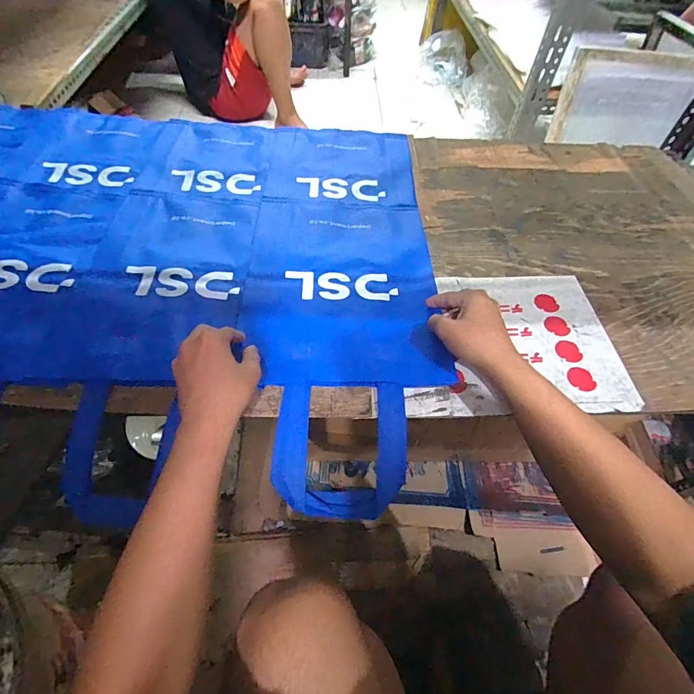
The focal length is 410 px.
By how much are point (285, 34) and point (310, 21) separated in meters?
0.816

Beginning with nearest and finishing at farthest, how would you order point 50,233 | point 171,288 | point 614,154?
point 171,288
point 50,233
point 614,154

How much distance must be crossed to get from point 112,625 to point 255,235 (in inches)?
18.51

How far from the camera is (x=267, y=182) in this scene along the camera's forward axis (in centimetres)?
68.5

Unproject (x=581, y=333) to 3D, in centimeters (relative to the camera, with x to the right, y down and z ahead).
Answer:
(29.6, -1.7, 51.2)

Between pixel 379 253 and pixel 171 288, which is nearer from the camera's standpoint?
pixel 171 288

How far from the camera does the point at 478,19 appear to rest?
1.585 meters

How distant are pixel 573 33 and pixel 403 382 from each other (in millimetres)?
1186

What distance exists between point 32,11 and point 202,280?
55.12 inches

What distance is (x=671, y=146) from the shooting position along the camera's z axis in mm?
826

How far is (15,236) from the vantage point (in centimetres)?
56.8

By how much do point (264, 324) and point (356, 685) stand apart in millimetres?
362

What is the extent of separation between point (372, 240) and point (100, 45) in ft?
3.882

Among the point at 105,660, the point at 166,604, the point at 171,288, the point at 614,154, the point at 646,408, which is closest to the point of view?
the point at 105,660

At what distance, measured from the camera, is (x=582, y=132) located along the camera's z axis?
1.223 meters

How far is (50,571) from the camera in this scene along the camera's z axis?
2.444ft

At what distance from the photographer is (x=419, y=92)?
2.076m

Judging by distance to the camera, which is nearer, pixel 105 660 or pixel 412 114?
pixel 105 660

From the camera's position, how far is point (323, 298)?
52.2 cm

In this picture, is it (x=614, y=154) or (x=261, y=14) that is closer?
(x=614, y=154)

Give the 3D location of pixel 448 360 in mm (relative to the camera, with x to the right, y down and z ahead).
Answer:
(116, 15, 463)

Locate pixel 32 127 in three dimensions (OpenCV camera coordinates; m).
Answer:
(-0.577, -0.402, 0.742)

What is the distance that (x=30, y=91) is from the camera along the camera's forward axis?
0.919 m
